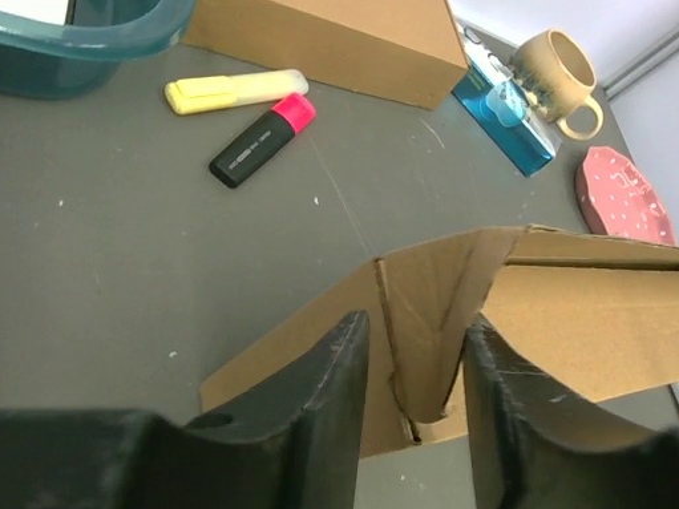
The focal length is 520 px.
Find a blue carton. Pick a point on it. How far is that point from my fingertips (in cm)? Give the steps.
Where the fingertips would meet: pixel (412, 323), depth ~ 14.9 cm
Blue carton: pixel (489, 95), depth ~ 57.5 cm
Ahead = object depth - fingertip depth = 57.5 - 14.9 = 42.6 cm
Right of the fingertips ~ 8.8 cm
Down from the fingertips ~ -19.8 cm
Straight-line distance = sqrt(ahead**2 + right**2 + down**2) = sqrt(42.6**2 + 8.8**2 + (-19.8)**2) = 47.8 cm
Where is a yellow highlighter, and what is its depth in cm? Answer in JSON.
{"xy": [214, 92], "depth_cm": 36.8}
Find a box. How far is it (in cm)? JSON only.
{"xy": [347, 9], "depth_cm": 42.7}
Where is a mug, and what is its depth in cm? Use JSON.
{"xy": [554, 75], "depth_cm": 58.2}
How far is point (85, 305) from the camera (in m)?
0.28
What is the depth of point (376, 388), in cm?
14.8
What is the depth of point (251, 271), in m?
0.34
